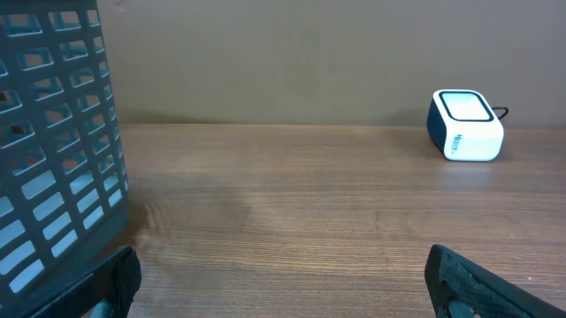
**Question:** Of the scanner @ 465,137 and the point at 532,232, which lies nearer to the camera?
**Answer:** The point at 532,232.

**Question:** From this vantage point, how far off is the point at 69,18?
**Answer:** About 237 millimeters.

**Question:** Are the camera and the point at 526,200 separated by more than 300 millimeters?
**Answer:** Yes.

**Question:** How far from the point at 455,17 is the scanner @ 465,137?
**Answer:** About 229 millimeters.

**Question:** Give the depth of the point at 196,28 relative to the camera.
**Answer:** About 558 millimeters.

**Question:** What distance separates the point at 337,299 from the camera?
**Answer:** About 268 millimeters.

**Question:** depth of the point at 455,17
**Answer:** About 512 millimeters.

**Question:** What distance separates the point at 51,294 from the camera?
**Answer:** About 64 millimeters.

